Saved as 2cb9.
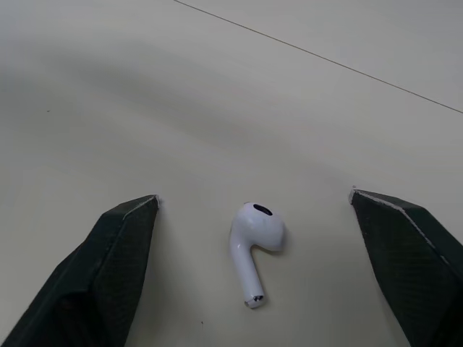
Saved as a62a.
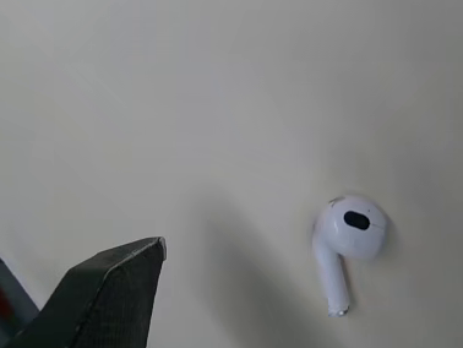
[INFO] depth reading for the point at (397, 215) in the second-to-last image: 7.3 cm
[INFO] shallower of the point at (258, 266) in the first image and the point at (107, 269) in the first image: the point at (107, 269) in the first image
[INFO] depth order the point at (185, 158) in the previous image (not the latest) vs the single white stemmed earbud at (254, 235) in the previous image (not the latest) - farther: the point at (185, 158) in the previous image (not the latest)
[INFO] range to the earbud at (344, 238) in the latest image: 11.9 cm
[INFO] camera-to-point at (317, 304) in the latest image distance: 12.5 cm
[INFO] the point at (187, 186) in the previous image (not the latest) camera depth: 11.1 cm
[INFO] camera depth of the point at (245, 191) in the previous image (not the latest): 10.9 cm
